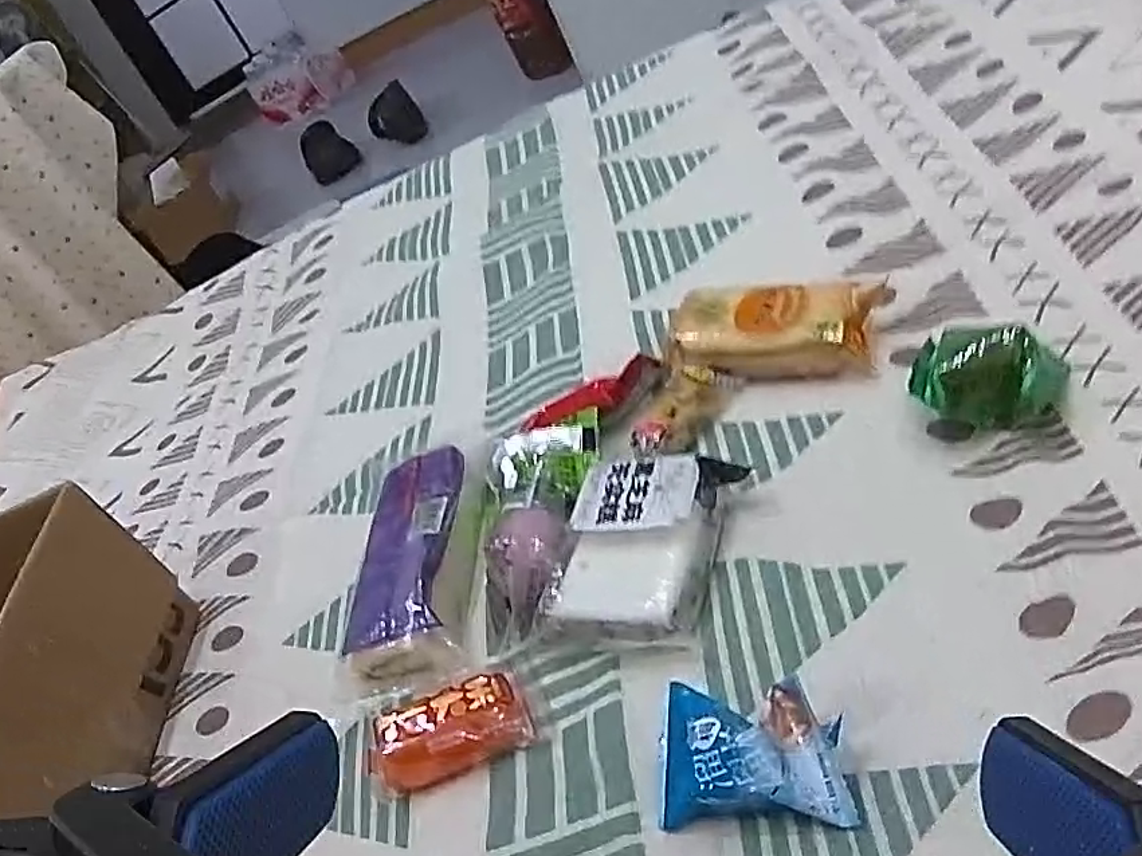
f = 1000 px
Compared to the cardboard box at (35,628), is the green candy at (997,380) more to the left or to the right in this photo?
right

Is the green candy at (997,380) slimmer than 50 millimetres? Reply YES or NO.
YES

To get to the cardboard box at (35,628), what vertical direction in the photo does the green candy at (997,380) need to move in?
down

